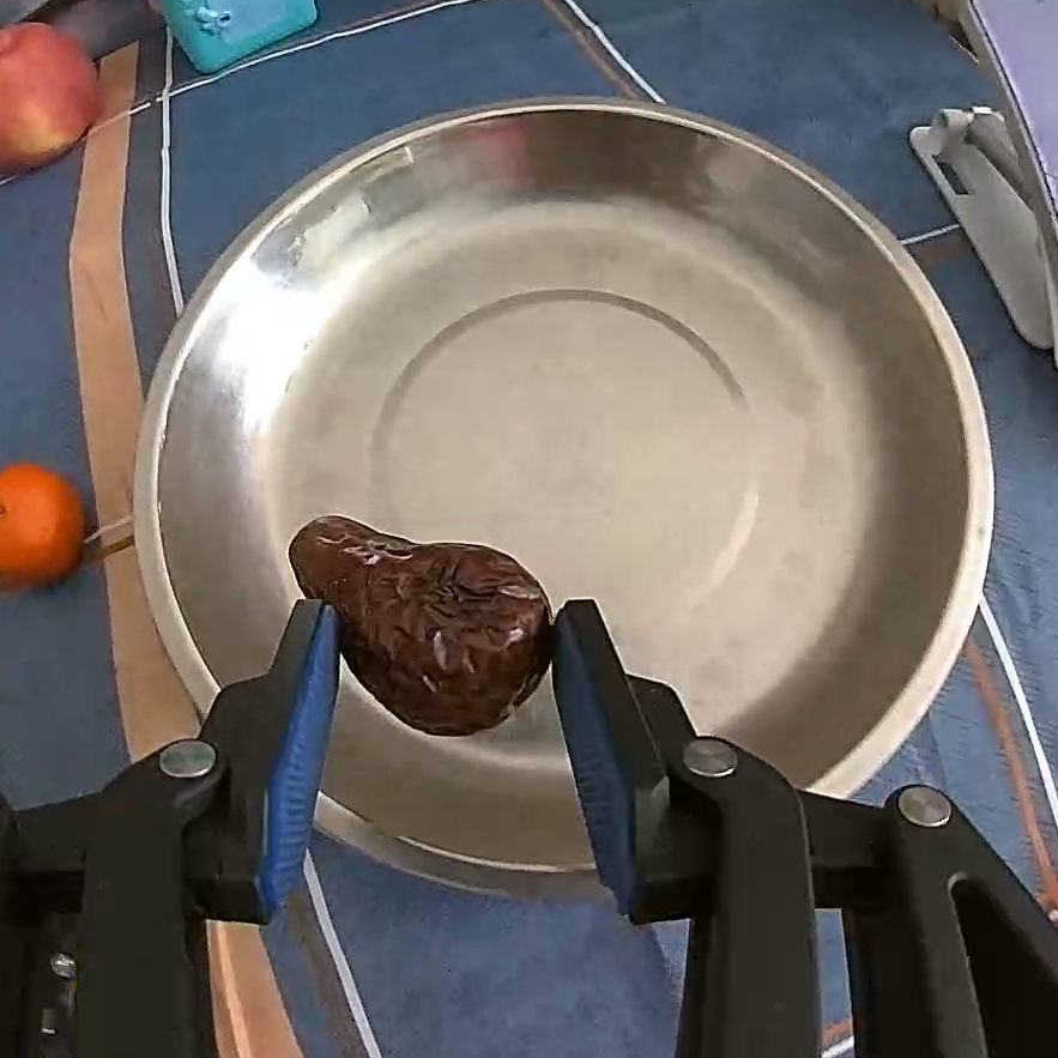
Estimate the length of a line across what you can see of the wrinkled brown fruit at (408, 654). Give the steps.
Real span ≈ 3.0 cm
Edges: (396, 716), (432, 543)
Span in pixels = √((432 − 396)² + (716 − 543)²) = 177 px
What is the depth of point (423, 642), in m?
0.111
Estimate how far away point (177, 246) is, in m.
0.262
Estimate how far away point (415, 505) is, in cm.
20.7
